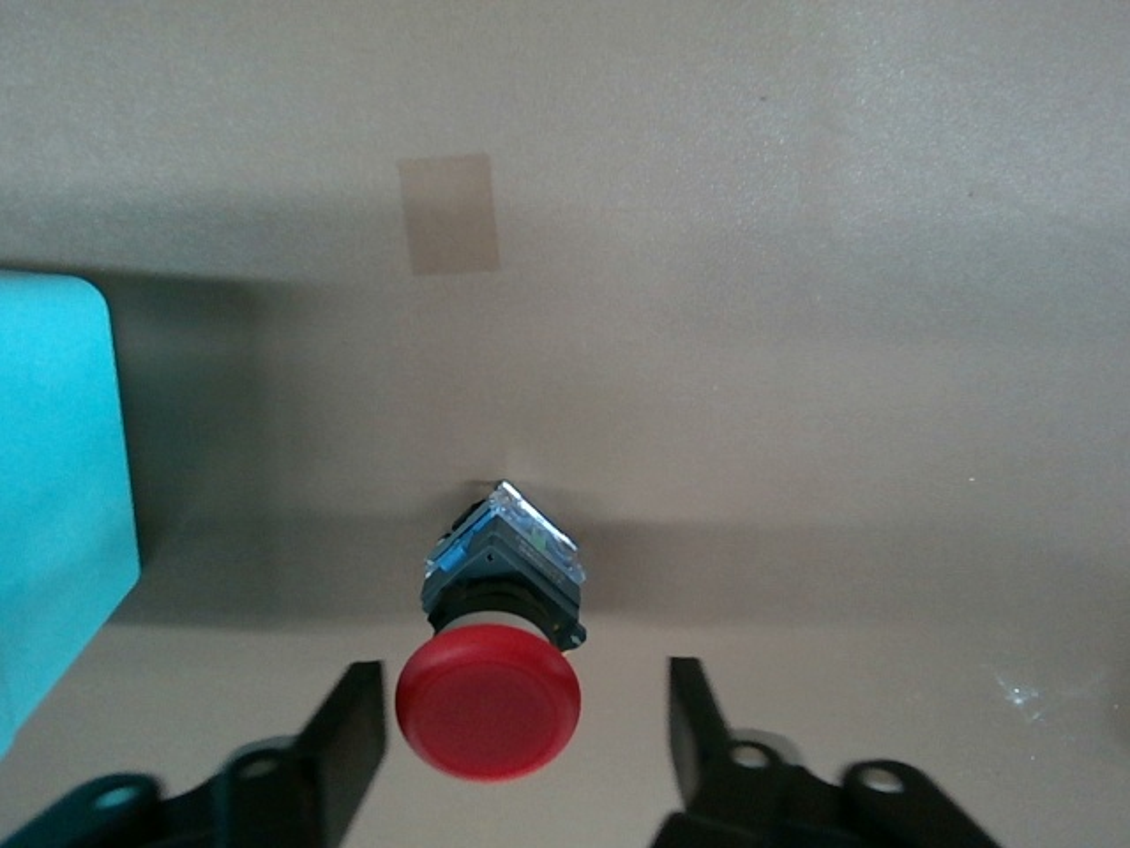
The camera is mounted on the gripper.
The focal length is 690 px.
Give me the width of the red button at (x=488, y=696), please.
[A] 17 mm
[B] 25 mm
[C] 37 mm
C
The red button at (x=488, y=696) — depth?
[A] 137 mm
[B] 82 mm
A
